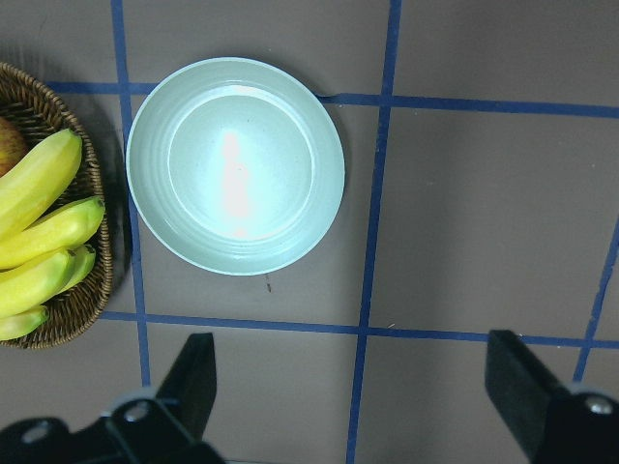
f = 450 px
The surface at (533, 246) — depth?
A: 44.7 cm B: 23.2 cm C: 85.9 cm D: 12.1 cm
A
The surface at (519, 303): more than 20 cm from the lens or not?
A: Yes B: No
A
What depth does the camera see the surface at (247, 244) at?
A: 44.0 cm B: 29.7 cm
A
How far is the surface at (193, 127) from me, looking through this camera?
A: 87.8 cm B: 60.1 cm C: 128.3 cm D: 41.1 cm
D
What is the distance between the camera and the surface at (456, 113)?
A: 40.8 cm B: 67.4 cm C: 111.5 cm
A
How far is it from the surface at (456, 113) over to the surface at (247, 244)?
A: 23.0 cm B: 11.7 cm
A
